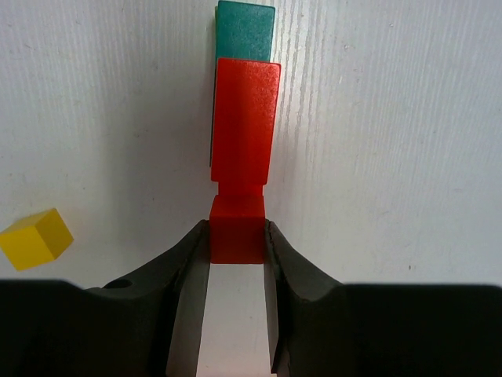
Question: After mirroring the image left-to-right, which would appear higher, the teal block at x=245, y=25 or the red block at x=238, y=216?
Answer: the teal block

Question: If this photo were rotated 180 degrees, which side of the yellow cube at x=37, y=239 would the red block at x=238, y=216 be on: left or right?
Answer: left

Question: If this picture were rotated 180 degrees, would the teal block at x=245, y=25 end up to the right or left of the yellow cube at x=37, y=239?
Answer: left

